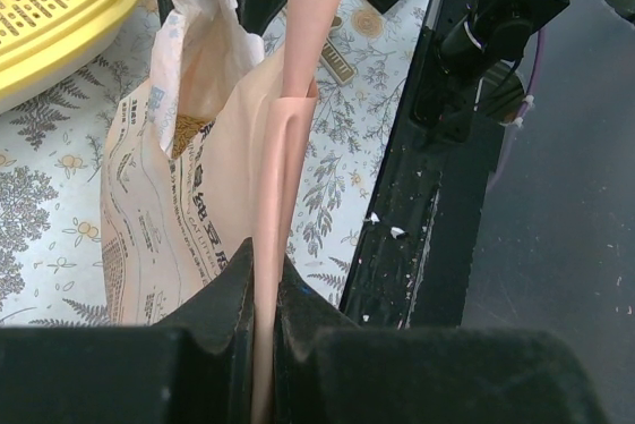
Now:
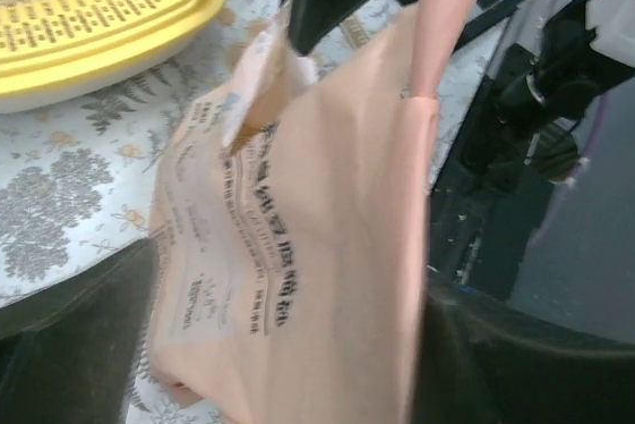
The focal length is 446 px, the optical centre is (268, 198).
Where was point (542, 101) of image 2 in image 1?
[481, 46]
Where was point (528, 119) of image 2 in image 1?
[470, 66]
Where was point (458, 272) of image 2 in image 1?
[424, 228]
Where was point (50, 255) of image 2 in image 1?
[4, 284]
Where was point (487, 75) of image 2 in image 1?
[426, 26]
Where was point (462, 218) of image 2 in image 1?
[419, 174]
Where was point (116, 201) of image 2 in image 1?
[65, 215]
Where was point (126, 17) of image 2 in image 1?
[36, 22]
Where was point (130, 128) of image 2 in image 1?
[67, 137]
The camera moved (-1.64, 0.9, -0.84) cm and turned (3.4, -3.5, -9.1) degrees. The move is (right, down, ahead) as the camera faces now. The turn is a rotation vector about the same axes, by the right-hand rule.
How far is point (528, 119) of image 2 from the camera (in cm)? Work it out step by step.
Same point in image 1: (470, 66)
Lens distortion: small
Corrected for the turn = (470, 66) rotated by (-3.4, 3.5, 9.1) degrees = (517, 127)
Parallax in x = 517 − 528 = -11 px
Pixels from centre = 517 − 268 = 249 px
Depth = (focal length × move right − pixels from centre × move ahead) / parallax = (446 × (-1.64) − 249 × (-0.84)) / (-11) = (-731.44 − (-209.16)) / (-11) = -522.28 / (-11) = 47.5 cm
